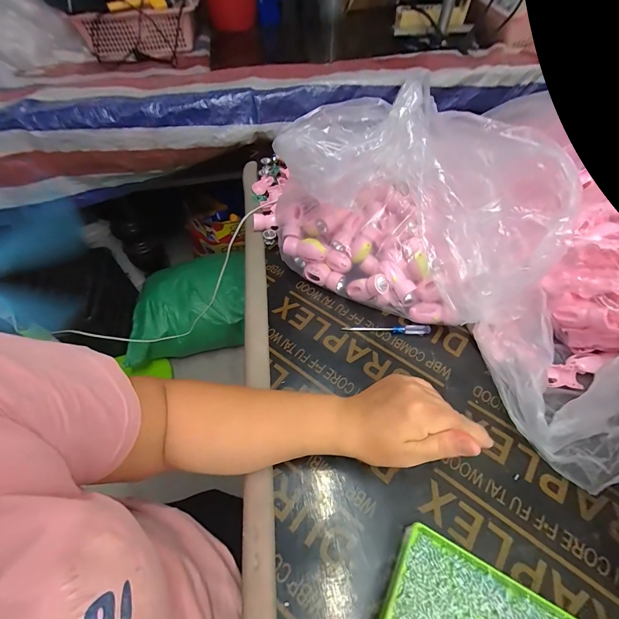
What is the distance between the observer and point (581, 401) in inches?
13.85

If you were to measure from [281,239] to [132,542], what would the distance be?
406 mm

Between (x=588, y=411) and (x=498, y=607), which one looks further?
(x=588, y=411)

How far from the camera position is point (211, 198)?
1.186 meters

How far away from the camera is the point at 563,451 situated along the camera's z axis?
1.173 ft

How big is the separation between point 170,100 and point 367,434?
0.760 metres

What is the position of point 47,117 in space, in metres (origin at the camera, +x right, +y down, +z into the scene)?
(-0.556, -0.407, 0.658)

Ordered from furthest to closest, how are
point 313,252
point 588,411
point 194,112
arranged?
1. point 194,112
2. point 313,252
3. point 588,411

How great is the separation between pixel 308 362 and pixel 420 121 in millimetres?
326

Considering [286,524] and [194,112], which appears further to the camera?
[194,112]

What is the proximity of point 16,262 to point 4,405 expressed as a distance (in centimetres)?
87.9

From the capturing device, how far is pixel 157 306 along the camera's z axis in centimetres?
101.0

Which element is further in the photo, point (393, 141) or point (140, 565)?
point (393, 141)

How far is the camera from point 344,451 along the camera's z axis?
12.00 inches

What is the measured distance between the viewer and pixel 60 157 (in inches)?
27.34

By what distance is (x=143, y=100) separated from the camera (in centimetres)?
66.1

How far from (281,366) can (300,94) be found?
613mm

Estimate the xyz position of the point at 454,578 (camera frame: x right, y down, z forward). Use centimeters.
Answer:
(13.6, 25.2, 29.1)

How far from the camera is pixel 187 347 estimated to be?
109.5 centimetres

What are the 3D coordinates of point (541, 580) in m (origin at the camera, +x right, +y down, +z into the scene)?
(0.223, 0.261, 0.299)

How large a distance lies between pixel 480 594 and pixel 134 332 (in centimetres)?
105.6

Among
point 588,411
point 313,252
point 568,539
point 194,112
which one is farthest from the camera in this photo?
point 194,112

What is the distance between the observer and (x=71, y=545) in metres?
0.176
